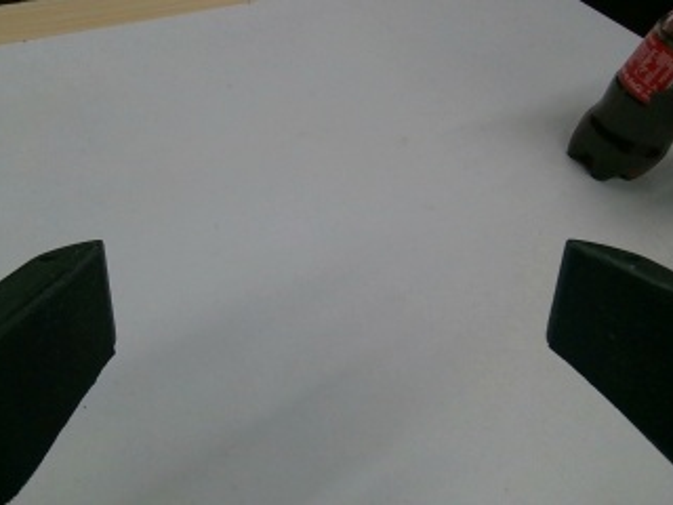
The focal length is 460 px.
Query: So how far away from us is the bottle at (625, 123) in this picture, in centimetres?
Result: about 34.7 centimetres
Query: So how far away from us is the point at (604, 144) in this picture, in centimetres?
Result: about 36.0 centimetres
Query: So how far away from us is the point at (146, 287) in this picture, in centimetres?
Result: about 23.8 centimetres
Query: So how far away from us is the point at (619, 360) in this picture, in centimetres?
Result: about 8.5 centimetres
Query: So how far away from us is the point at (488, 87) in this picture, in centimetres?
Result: about 41.7 centimetres
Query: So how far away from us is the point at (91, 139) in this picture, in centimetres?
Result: about 28.7 centimetres
